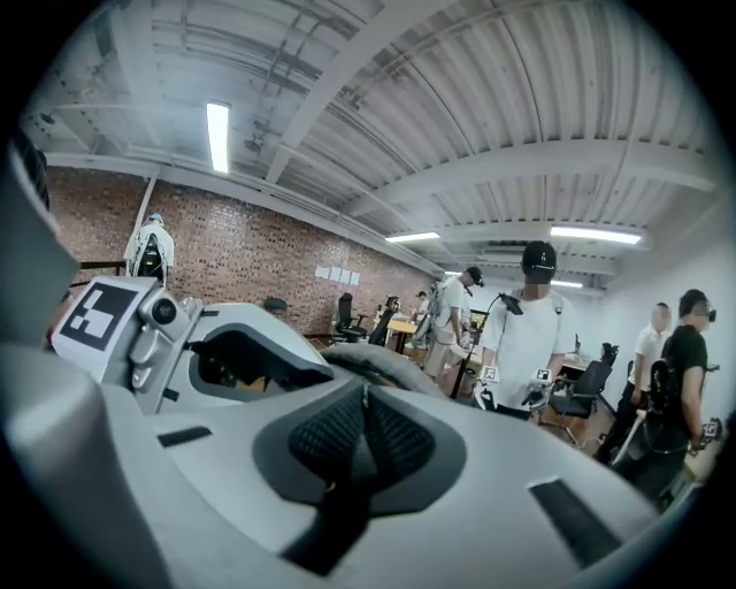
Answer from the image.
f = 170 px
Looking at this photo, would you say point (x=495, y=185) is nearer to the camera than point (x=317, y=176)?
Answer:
Yep.
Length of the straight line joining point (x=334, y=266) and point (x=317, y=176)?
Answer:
2.03 meters.
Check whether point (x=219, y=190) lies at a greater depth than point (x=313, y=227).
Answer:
Nope.
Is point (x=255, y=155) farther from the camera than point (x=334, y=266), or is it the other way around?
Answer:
Point (x=334, y=266).
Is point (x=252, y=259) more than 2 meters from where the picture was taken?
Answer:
Yep.
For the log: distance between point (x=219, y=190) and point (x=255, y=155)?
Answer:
0.93 meters.
